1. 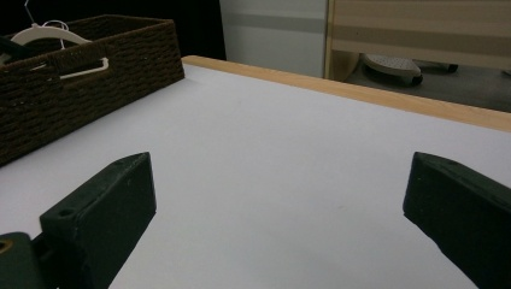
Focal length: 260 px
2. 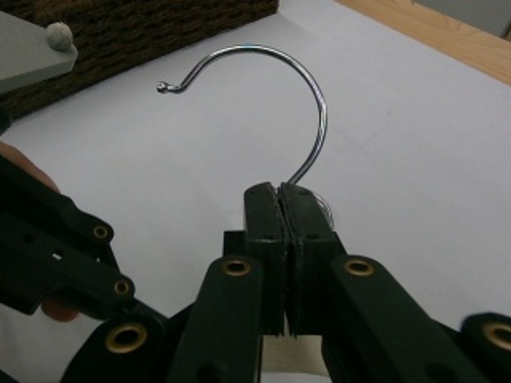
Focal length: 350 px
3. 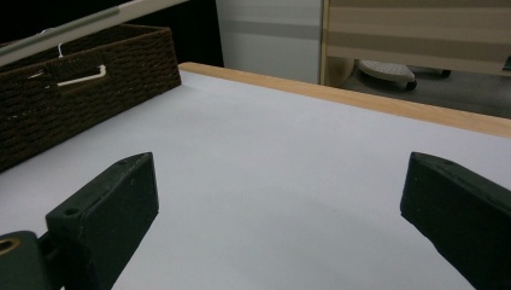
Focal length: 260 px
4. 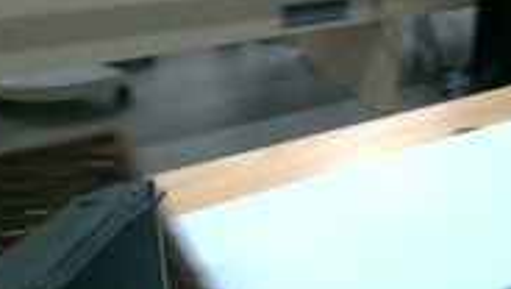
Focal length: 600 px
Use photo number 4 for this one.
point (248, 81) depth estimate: 2.16 m.
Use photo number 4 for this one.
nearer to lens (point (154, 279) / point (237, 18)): Point (154, 279).
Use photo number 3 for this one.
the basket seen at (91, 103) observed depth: 0.44 m.
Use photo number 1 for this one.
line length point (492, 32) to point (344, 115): 1.13 m.
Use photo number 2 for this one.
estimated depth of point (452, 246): 0.20 m.
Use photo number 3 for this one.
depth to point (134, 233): 0.08 m.
